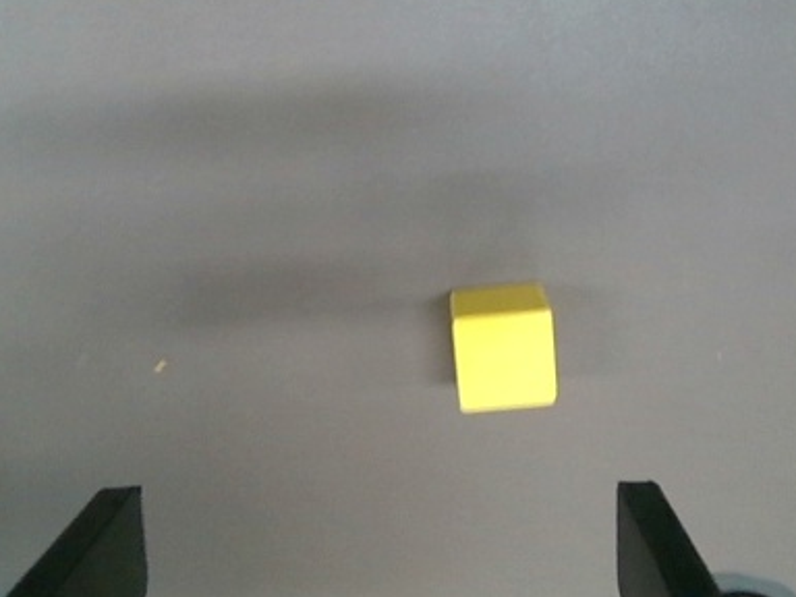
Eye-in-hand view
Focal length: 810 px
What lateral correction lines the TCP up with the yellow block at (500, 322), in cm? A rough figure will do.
right 5
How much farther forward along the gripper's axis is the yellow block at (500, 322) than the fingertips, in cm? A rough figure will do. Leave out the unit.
23
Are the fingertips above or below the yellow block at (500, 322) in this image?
below
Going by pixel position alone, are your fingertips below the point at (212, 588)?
no
